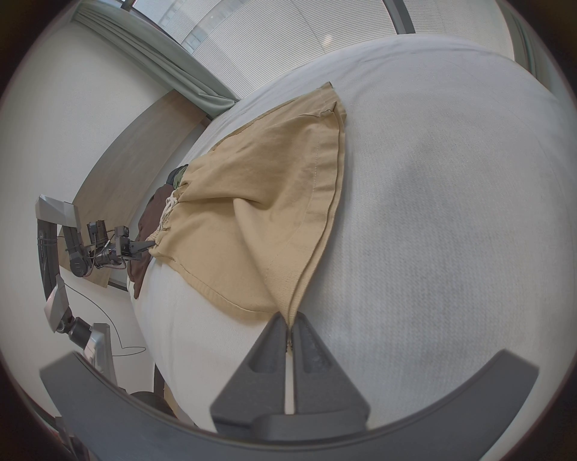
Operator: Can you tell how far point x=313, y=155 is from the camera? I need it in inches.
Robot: 5.3 in
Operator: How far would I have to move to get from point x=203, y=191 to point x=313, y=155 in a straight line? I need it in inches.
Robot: 6.2 in
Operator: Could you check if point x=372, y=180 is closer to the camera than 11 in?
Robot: yes
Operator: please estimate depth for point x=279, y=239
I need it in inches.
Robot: 4.9 in
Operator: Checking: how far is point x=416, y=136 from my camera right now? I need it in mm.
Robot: 103 mm
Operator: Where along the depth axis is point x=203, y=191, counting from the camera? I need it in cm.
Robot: 20.1 cm
